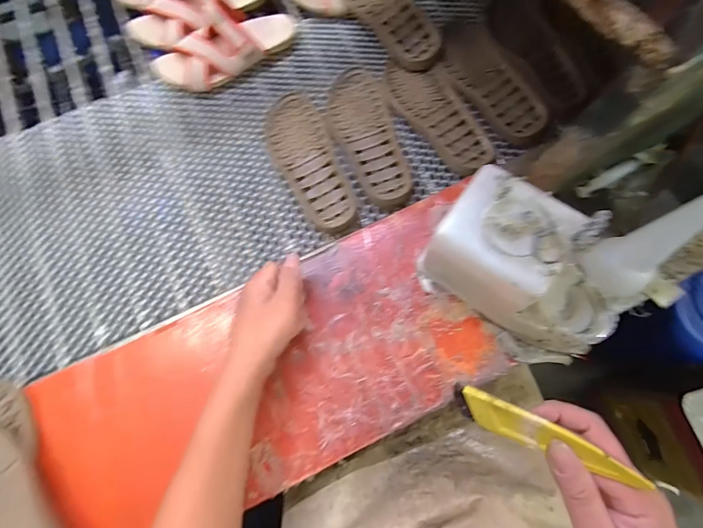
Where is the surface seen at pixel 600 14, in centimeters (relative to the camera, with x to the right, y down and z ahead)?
(18.6, -18.7, 25.7)

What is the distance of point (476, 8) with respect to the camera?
1.970 ft

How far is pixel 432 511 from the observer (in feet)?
1.222

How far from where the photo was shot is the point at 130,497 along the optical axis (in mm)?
405

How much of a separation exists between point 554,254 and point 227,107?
535 mm

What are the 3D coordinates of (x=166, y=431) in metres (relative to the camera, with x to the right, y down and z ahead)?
(-0.222, 0.200, 0.427)

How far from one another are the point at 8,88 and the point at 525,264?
88.2 centimetres

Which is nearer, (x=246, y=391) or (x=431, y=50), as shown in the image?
(x=246, y=391)

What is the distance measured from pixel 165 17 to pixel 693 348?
1264mm

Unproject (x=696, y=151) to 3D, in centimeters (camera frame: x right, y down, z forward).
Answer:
(33.9, -11.1, 34.2)

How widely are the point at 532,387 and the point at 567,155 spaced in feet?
1.189

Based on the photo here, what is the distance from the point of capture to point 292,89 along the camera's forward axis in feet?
1.929

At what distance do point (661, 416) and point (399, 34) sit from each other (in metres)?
1.055

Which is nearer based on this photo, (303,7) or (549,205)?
(549,205)

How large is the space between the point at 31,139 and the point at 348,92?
0.534 metres

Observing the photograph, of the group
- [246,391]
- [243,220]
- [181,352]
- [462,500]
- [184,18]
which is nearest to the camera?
[246,391]

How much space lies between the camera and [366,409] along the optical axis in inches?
16.45

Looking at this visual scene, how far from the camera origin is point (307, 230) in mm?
519

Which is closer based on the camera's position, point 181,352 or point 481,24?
point 181,352

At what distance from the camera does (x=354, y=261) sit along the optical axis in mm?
457

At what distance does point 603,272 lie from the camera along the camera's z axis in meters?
0.439

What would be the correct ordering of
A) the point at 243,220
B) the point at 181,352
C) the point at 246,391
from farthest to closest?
the point at 243,220 → the point at 181,352 → the point at 246,391

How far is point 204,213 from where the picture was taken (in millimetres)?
533
